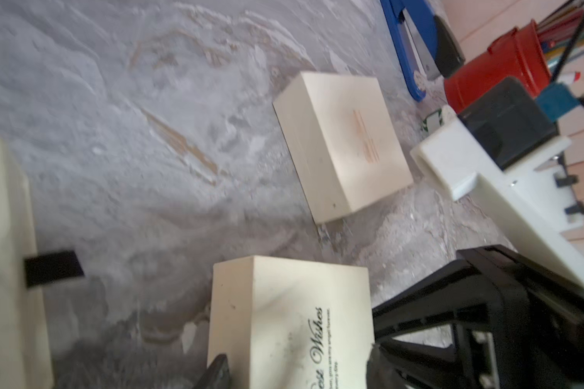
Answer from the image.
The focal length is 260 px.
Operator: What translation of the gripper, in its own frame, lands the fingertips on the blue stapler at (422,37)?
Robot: Right 6.0 inches, up 5.0 inches and forward 12.2 inches.
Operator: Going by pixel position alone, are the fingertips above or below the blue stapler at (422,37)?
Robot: Below.
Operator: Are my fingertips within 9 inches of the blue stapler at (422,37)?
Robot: No.
